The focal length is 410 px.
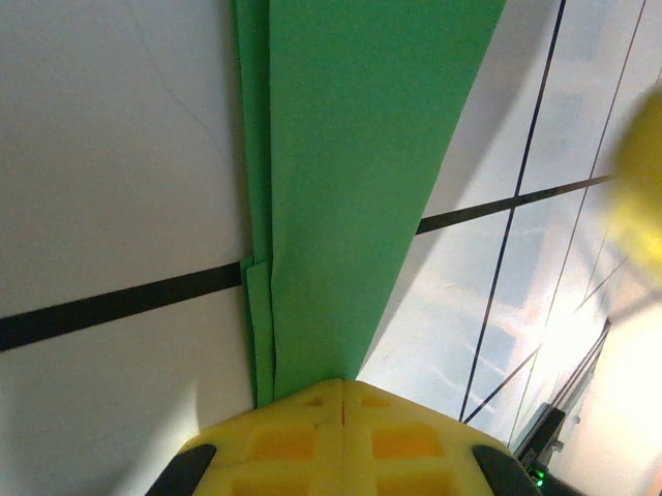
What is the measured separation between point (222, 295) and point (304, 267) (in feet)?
0.052

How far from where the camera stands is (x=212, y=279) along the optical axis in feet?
0.201

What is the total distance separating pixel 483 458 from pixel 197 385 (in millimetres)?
45

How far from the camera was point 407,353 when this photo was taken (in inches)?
4.60

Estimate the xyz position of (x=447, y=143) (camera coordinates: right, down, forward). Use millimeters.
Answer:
(27, -25, 94)

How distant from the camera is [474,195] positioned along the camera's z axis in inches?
4.59

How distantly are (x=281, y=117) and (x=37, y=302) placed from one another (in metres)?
0.039

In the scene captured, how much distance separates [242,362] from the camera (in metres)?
0.071

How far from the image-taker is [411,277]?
105 millimetres

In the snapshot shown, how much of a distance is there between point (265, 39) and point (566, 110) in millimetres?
138

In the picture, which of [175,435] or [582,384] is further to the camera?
[582,384]

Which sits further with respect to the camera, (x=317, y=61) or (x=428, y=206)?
(x=428, y=206)

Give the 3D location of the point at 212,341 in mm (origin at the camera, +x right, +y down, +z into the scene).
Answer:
(-19, 15, 65)

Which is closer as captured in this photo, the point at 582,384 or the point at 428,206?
the point at 428,206

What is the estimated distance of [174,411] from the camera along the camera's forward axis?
0.064 m

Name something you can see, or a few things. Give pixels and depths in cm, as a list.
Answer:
- folded paper (352, 176): 7.4 cm

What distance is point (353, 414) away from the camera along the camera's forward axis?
7.3 centimetres

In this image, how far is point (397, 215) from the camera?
0.088 m
